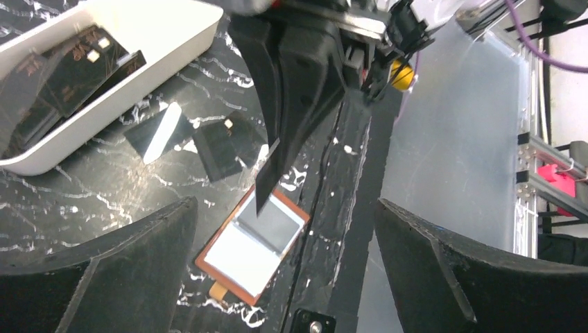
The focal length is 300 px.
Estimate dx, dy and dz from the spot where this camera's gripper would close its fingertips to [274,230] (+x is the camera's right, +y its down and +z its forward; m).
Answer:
(-0.018, 0.075, 0.306)

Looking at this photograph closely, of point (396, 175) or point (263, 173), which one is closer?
point (263, 173)

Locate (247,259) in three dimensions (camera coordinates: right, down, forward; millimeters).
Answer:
(-59, 127, 425)

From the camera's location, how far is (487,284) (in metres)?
0.07

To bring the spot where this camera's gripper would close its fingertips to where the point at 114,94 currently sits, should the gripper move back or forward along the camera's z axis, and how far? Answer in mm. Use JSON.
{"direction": "forward", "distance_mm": 191}

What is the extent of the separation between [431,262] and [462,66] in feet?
2.65

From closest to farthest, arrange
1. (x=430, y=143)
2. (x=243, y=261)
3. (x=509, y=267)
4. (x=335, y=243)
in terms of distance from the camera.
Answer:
(x=509, y=267)
(x=243, y=261)
(x=335, y=243)
(x=430, y=143)

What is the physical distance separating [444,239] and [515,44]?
1.05 m

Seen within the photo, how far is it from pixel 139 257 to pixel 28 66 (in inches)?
13.74

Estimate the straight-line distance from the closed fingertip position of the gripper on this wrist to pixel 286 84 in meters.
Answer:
0.07

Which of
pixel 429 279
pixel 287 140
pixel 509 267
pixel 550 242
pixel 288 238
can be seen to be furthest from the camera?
pixel 550 242

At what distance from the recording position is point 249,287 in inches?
16.52

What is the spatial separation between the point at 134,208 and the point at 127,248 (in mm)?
344

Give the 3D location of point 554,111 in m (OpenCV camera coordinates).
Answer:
(1.859, -0.406, 2.069)

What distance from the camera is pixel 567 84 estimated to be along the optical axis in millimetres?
2044

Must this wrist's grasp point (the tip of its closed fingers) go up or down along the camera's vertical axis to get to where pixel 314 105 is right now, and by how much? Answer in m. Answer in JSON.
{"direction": "up", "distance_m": 0.054}

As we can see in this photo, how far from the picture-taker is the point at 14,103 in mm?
306

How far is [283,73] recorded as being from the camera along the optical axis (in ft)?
0.51

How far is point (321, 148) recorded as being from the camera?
529 mm

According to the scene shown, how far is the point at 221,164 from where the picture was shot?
0.45 meters

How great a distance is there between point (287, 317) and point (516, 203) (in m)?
0.62

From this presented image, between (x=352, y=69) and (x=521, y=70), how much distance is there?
3.095ft

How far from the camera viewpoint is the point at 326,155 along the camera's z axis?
0.53 meters

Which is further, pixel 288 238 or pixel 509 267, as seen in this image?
pixel 288 238

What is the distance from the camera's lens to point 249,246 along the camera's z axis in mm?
431

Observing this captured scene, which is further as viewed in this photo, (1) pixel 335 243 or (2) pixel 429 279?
(1) pixel 335 243

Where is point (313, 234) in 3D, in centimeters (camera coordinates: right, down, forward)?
(4.0, 10.7, 49.0)
